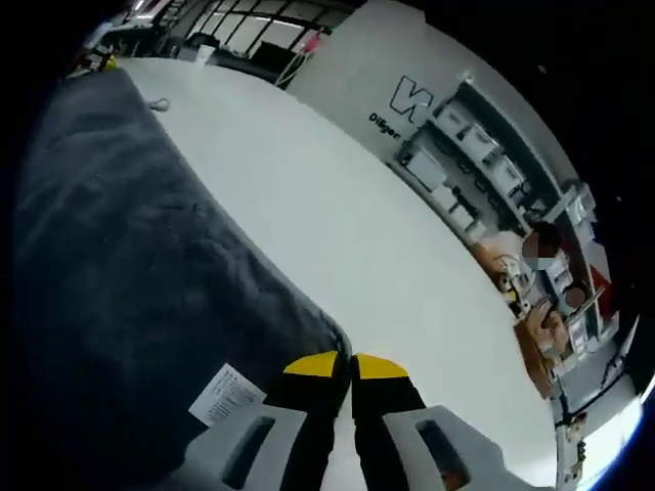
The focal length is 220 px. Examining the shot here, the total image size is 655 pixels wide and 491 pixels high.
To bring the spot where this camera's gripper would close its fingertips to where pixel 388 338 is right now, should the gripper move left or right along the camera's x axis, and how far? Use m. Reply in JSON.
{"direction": "right", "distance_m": 0.027}

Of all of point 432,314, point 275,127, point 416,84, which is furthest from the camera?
point 416,84

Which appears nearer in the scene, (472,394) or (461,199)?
(472,394)

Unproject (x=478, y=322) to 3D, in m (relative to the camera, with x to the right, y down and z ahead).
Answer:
(0.260, 0.128, 0.333)

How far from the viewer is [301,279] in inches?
5.70

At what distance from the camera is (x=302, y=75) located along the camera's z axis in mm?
2069

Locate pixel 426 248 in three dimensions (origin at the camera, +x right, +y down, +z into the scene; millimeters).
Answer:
(163, -12, 389)

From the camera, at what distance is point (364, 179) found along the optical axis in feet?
1.431

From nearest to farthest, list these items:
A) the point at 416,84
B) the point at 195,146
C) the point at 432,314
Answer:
the point at 195,146, the point at 432,314, the point at 416,84

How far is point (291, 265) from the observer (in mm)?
147

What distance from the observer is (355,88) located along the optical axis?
205.6cm

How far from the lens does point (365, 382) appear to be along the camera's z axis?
0.081 metres

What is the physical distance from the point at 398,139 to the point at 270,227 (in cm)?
254.5

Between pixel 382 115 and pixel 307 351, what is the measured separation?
2700 millimetres

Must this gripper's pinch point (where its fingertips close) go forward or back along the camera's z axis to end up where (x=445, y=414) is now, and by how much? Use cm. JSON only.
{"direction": "back", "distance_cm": 7.4}

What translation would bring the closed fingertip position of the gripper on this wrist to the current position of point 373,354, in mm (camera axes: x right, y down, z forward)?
(11, 14, 10)

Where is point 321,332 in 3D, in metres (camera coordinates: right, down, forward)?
(-0.011, 0.046, 0.121)

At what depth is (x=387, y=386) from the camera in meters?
0.077

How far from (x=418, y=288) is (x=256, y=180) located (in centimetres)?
21.8

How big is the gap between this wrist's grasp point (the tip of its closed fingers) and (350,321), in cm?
2.1

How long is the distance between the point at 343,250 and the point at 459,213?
2.178 m

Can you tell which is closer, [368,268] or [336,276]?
[336,276]

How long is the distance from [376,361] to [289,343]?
0.151 feet

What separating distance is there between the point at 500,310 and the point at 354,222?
2.212 feet

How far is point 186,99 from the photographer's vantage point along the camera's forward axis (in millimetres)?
211

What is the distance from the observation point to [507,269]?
874mm

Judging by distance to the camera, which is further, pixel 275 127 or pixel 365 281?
pixel 275 127
